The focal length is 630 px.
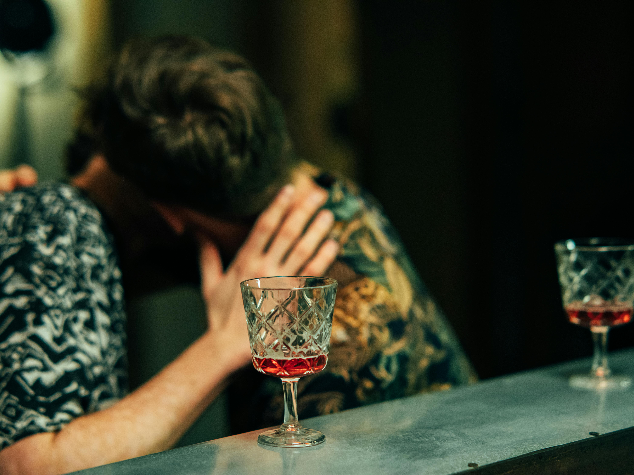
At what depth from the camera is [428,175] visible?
270 cm

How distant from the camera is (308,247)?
983 millimetres

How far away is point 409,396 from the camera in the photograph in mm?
1038

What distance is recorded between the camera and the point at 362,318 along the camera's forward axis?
1006mm

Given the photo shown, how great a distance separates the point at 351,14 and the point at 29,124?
141 centimetres

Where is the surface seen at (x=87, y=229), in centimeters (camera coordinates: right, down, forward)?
(-38, -1, 105)

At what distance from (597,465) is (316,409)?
427 mm

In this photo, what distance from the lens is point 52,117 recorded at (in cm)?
226

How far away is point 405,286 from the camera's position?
1.12 metres

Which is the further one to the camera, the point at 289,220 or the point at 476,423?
the point at 289,220

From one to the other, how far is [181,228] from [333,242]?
14.1 inches

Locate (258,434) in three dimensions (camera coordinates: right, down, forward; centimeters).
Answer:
(-6, 21, 67)

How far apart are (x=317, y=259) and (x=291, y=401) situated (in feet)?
1.16

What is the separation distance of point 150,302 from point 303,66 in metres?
1.32

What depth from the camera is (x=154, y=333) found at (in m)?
2.58

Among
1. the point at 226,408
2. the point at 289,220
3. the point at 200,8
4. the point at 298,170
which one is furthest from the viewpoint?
the point at 200,8

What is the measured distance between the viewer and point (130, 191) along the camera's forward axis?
1287 mm

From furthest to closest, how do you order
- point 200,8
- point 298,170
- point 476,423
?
1. point 200,8
2. point 298,170
3. point 476,423

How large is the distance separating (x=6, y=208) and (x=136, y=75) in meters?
0.32

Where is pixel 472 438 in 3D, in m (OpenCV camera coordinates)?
(0.15, 0.20, 0.63)

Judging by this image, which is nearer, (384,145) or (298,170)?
(298,170)

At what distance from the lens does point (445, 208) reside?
8.89 feet

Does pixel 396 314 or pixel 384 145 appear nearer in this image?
pixel 396 314
